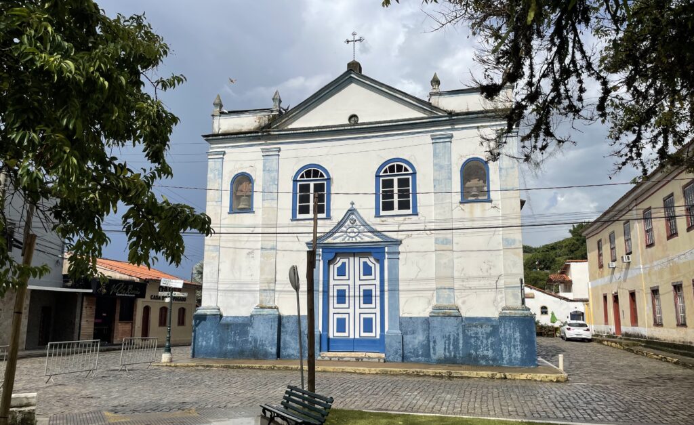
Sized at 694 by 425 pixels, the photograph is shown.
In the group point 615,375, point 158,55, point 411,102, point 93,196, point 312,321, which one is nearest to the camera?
point 93,196

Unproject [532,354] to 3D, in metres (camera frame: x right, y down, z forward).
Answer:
(5.27, 4.03, 15.22)

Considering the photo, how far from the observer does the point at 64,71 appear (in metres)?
3.81

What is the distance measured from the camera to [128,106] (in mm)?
5098

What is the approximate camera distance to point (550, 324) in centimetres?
4397

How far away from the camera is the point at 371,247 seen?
17312 millimetres

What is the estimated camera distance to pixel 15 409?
7.18m

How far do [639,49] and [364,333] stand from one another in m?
11.9

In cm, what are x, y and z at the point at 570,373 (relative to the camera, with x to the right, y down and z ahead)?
(637, 460, 1526)

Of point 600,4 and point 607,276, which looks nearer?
point 600,4

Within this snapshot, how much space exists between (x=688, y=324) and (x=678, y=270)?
1.95m

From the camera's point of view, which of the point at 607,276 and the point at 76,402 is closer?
the point at 76,402

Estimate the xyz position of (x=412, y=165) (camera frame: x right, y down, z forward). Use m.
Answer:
(2.14, -1.55, 17.48)

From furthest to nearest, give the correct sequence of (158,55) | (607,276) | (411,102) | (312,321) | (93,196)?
(607,276) → (411,102) → (312,321) → (158,55) → (93,196)

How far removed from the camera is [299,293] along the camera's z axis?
1741 centimetres

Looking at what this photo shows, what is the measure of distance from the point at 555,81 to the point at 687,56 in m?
1.52

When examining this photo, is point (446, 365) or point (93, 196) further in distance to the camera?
point (446, 365)

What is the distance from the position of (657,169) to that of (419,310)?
9033 mm

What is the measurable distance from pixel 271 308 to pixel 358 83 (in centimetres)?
814

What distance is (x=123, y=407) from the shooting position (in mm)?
9789

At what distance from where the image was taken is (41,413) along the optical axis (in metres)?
9.29

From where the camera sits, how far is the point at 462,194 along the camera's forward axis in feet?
55.2

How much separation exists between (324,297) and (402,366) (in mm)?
3585
